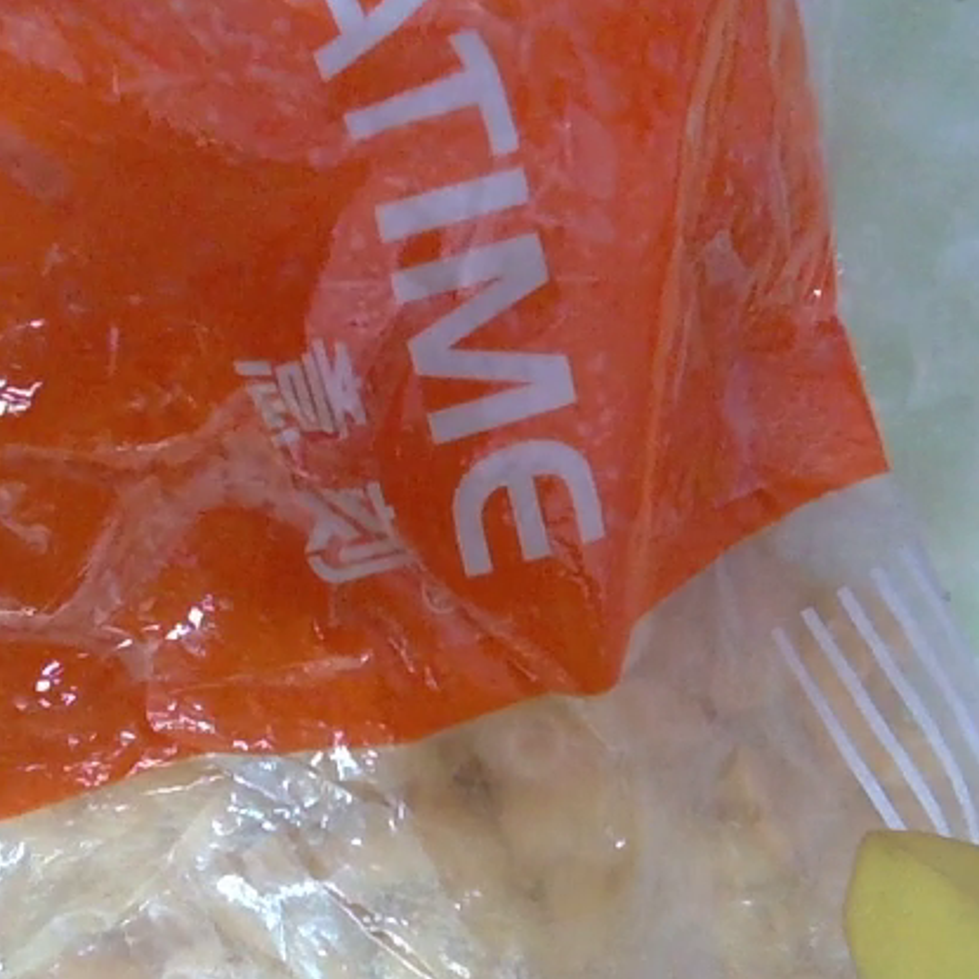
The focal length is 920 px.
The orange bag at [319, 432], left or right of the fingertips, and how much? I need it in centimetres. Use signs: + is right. -0.7
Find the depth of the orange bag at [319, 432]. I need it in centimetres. 9.1
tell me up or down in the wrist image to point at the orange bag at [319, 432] up
